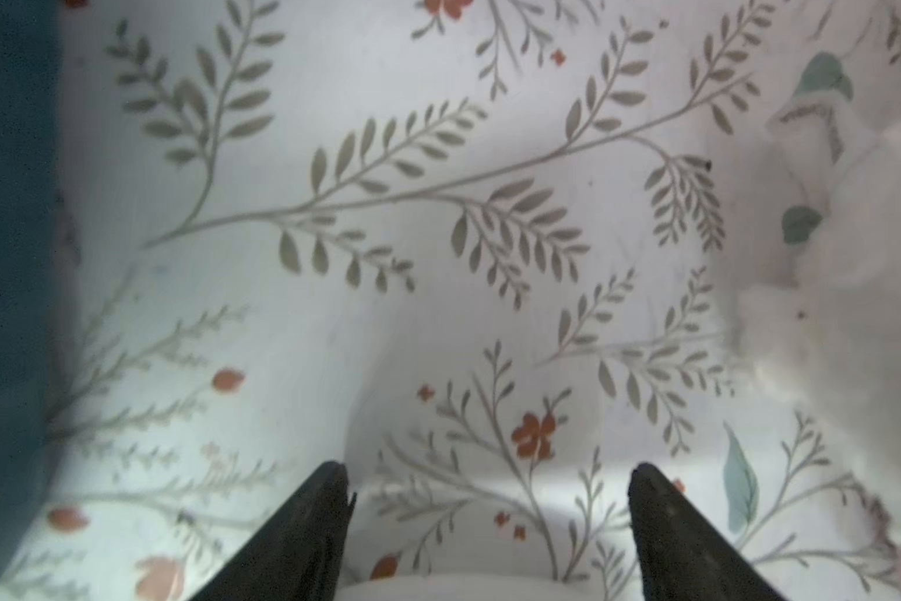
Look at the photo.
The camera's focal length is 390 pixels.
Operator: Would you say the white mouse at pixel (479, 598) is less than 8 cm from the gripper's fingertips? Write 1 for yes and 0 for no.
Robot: 1
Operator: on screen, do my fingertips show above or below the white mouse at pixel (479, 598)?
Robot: above
